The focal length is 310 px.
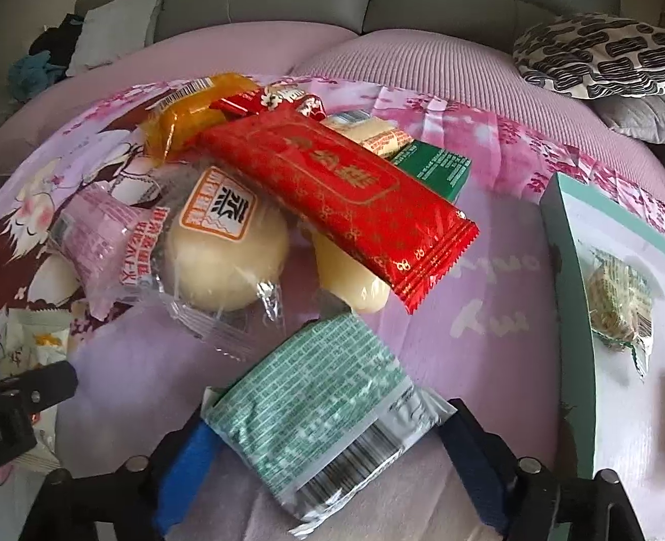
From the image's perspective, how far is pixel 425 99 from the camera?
0.293m

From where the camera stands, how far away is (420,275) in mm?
94

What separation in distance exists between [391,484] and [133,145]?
309 millimetres

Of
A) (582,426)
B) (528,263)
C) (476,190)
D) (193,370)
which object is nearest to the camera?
(582,426)

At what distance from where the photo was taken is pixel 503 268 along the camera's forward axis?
154 mm

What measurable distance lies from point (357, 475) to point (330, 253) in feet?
0.272

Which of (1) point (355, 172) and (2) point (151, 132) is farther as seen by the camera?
(2) point (151, 132)

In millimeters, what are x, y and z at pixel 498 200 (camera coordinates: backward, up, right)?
(-189, 51, 112)

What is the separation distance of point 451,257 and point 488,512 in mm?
84

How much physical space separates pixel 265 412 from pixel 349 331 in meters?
0.036

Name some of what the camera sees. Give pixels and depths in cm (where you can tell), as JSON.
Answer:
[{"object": "orange packet", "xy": [192, 114], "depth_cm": 19.6}, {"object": "pink packet", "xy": [101, 241], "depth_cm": 12.5}, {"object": "green-and-silver packet", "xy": [314, 403], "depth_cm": 8.6}, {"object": "long red packet", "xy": [340, 195], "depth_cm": 10.3}, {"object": "wrapped bun", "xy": [228, 256], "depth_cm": 10.9}, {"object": "green-wrapped snack", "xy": [622, 302]}]

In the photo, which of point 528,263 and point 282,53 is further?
point 282,53

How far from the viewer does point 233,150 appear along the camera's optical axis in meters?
0.114

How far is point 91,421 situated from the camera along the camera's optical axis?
3.95 inches

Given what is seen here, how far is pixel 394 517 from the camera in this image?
0.085 meters

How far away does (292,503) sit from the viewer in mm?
73

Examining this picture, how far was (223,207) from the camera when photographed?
114mm

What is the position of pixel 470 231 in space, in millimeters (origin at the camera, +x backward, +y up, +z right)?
(-117, 17, 55)
